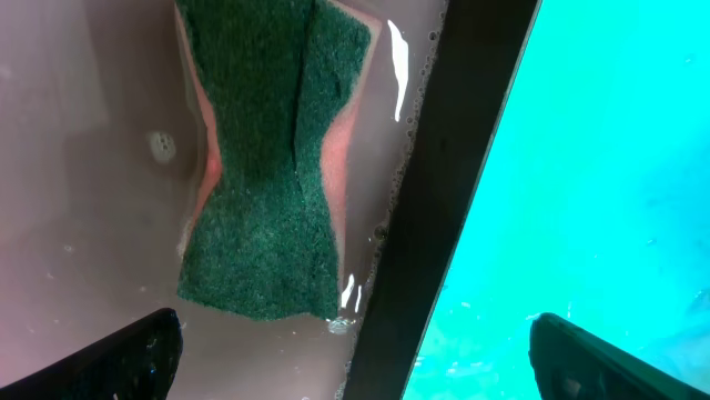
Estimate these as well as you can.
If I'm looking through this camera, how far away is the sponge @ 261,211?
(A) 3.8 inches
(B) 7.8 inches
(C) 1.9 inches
A
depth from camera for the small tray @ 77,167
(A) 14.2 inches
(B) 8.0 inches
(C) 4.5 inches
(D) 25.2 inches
C
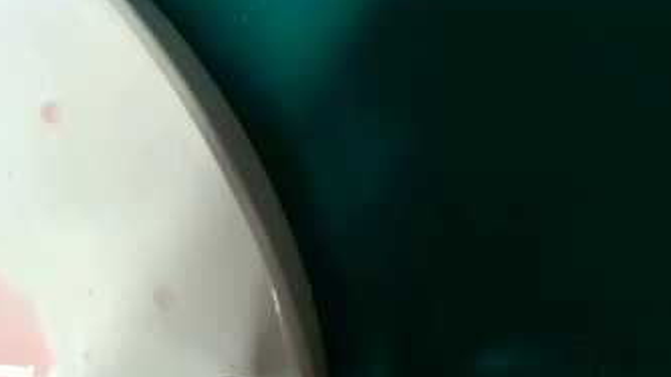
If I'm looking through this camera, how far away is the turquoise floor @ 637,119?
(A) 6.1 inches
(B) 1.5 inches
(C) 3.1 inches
C
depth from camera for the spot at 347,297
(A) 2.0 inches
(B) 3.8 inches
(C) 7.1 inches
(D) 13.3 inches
B
